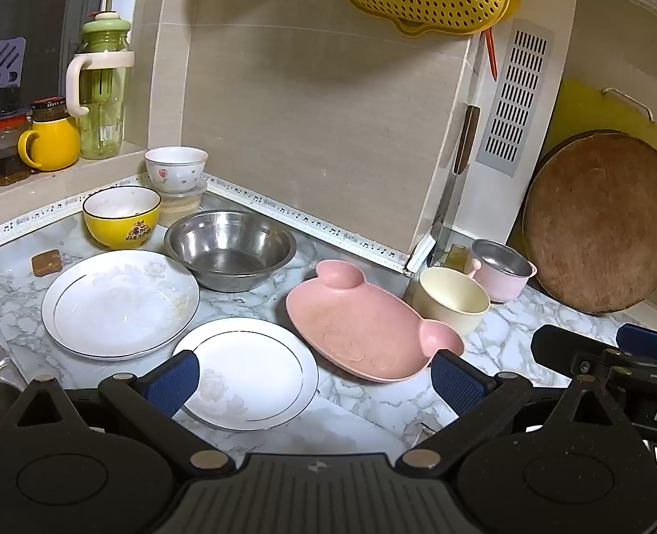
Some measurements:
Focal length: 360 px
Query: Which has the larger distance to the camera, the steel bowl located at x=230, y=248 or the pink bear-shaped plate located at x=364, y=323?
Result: The steel bowl
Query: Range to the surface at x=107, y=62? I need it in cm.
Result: 42.7 centimeters
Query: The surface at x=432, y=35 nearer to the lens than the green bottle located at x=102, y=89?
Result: Yes
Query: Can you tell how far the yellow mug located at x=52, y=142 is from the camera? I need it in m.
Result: 0.418 meters
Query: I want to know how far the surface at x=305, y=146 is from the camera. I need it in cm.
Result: 53.7 centimeters
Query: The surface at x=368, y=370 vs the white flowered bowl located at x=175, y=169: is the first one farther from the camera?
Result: No
